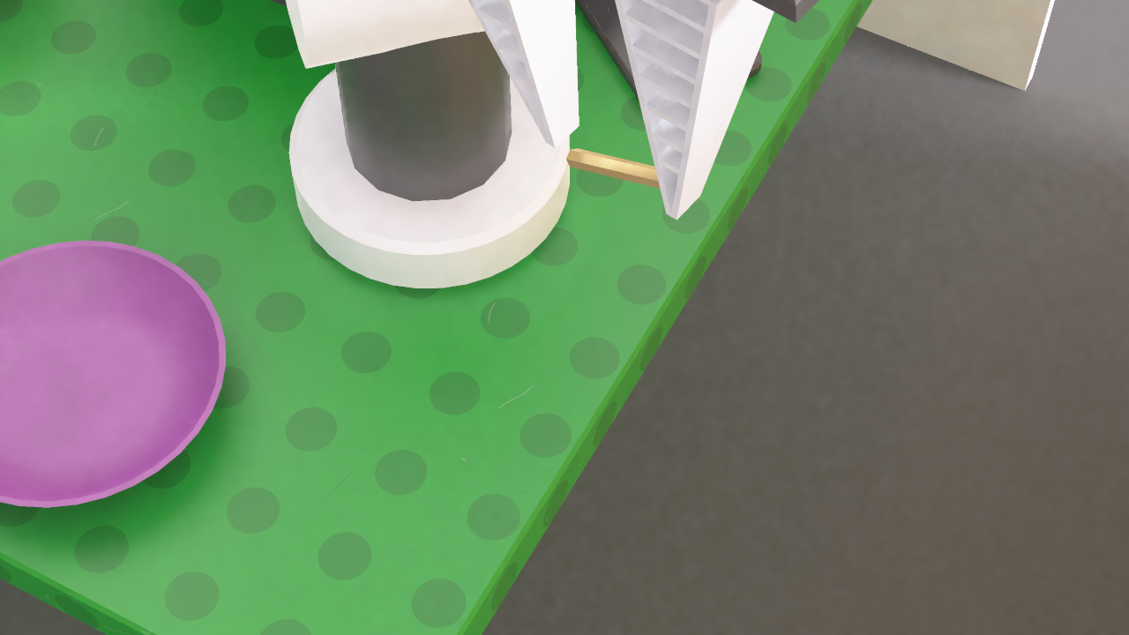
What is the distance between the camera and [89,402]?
90.8 cm

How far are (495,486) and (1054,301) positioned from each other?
93.7 centimetres

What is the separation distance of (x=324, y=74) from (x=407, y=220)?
136 millimetres

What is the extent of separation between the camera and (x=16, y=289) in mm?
928

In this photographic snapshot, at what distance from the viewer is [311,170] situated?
94.4 cm

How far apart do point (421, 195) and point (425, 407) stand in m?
0.100

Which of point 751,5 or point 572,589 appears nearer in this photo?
point 751,5

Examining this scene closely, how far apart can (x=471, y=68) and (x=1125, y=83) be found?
3.701 ft

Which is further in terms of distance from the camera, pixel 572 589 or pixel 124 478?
pixel 572 589

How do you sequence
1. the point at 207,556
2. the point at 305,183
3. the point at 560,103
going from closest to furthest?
the point at 560,103 < the point at 207,556 < the point at 305,183

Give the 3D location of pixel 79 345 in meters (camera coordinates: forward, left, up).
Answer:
(0.925, 0.226, -0.013)

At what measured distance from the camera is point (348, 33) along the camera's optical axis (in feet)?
2.658

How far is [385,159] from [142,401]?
0.157m

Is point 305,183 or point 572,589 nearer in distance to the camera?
point 305,183

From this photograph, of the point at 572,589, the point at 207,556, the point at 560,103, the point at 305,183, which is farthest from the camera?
the point at 572,589

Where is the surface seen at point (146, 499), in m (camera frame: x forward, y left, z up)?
(0.884, 0.186, -0.081)

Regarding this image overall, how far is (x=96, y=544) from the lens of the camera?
2.858ft

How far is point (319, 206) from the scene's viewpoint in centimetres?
93.4

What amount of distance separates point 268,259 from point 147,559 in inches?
6.55

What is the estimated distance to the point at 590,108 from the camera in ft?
3.318

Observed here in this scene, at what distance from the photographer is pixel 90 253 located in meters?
0.931

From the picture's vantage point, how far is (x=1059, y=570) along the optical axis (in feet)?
5.111

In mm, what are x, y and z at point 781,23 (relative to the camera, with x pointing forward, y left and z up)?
(1044, -114, 155)
